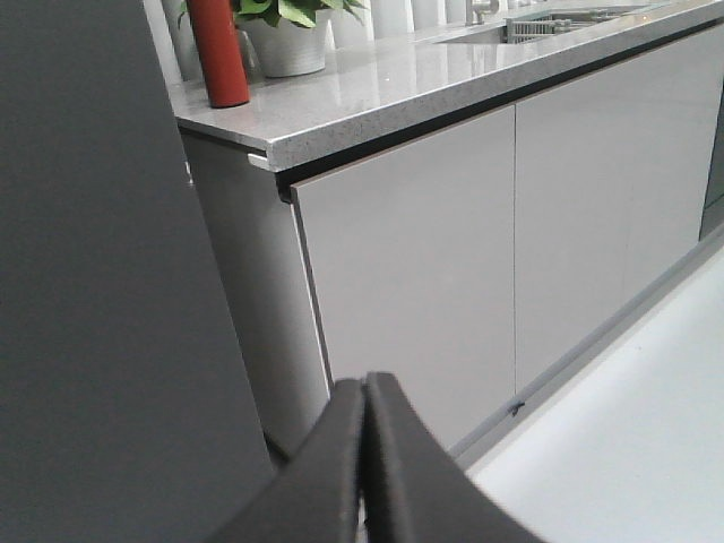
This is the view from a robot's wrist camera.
Q: What's the as-the-crow-flies distance from the spot at (9, 42) to the red cylinder at (217, 51) in centimeters? Answer in JSON.
A: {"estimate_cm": 47.3}
Q: Along the optical axis, what's the offset from the dark grey panel at (103, 294) to the red cylinder at (217, 51) in centimeters? Answer in JSON.
A: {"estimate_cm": 34.0}
Q: Between the spot at (91, 106) and the spot at (244, 398), how much farther out is the latter in centimeters? Answer in JSON.
A: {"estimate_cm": 20.7}
Q: How much farther off is the spot at (570, 391) than the spot at (9, 42) in centimeters? Answer in JSON.
A: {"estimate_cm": 94.0}
Q: What's the range from the camera to the spot at (337, 519) in centimeters? Answer in JSON.
A: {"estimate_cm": 6.6}
Q: What's the depth to the spot at (694, 274) in centimeters? Answer in JSON.
A: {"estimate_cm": 180.1}
Q: Distance, the dark grey panel at (103, 294) to the spot at (337, 519) in centimeters? Answer in JSON.
A: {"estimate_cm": 56.9}
Q: Let me know the depth of the spot at (541, 386). In centimeters, please. Answer in JSON.
A: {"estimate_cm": 138.1}
